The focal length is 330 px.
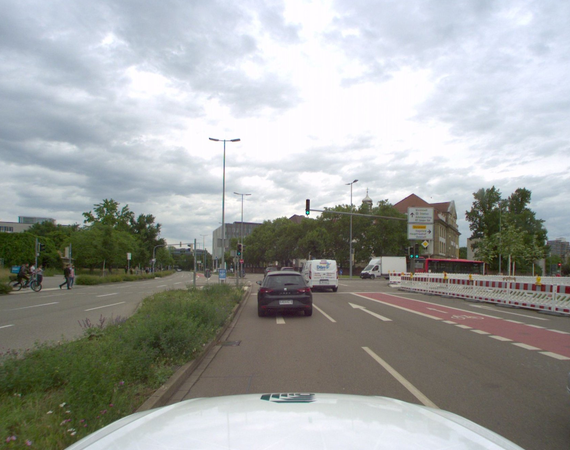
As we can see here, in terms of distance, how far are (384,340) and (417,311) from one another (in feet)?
16.2

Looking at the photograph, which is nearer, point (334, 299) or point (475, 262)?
point (334, 299)

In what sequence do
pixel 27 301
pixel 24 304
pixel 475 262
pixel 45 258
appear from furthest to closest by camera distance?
pixel 45 258
pixel 475 262
pixel 27 301
pixel 24 304

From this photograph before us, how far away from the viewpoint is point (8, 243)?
153ft

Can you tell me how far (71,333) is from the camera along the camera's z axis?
7.08 meters

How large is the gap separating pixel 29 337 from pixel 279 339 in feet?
17.2

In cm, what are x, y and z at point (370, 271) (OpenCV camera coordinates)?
(1163, 628, 4430)

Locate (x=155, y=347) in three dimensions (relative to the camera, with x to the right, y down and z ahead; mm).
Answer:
(-2009, 1879, 4960)

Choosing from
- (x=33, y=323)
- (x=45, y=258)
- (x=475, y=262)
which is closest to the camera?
(x=33, y=323)

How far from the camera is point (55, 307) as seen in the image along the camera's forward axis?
41.4 feet

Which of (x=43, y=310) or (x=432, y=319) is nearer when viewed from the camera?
(x=432, y=319)

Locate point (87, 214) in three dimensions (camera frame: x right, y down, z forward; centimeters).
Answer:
(-3816, -181, 6502)

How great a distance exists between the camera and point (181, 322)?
17.9 ft

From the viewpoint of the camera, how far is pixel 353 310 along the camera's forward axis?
11.7m

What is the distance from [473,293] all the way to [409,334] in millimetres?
13372

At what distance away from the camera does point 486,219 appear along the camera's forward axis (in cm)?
7900

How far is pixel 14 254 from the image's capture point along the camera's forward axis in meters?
46.2

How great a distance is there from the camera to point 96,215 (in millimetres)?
67993

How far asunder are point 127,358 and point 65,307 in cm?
1084

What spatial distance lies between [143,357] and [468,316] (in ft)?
31.2

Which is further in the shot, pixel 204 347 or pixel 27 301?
pixel 27 301

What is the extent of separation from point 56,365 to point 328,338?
497cm

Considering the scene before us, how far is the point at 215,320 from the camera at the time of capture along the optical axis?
23.0 ft
